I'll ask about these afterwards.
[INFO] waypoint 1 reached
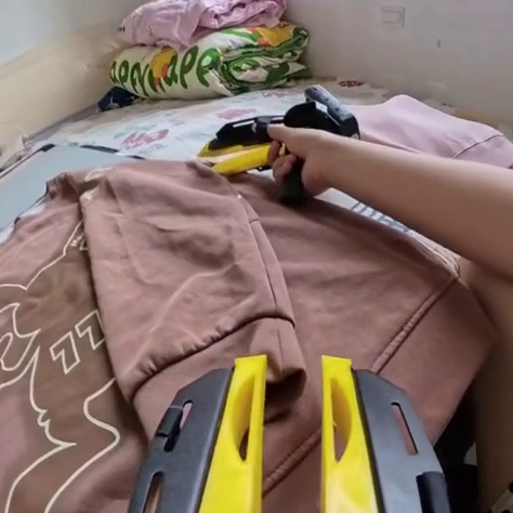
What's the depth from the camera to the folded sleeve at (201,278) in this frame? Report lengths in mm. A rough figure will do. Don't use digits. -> Three hundred seventeen millimetres.
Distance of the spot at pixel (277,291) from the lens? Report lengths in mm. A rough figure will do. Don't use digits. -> Two hundred seventy-three millimetres.
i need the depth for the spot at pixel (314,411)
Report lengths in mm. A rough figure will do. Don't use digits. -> One hundred eighty-nine millimetres.
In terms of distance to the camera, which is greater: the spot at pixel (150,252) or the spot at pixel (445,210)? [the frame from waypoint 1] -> The spot at pixel (150,252).
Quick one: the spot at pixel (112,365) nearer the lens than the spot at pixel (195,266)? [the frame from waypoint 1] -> Yes.
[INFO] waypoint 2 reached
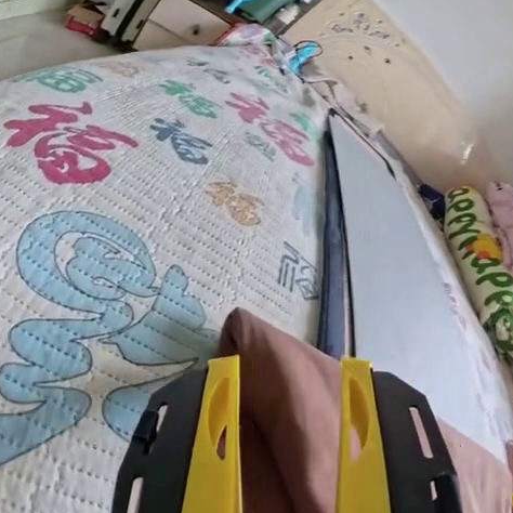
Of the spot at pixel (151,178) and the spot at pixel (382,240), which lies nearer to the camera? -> The spot at pixel (151,178).
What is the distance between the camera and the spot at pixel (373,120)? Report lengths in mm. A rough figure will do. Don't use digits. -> One thousand seven hundred sixty-six millimetres.
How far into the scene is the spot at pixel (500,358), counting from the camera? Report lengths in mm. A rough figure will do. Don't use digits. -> One thousand three hundred fifty-one millimetres.
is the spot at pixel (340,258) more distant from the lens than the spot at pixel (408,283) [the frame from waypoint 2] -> No.
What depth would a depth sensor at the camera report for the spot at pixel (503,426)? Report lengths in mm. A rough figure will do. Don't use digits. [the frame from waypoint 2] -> Seven hundred fourteen millimetres.
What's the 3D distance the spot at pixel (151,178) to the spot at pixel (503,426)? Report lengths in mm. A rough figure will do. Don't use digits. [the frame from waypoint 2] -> One thousand two hundred twenty-one millimetres.
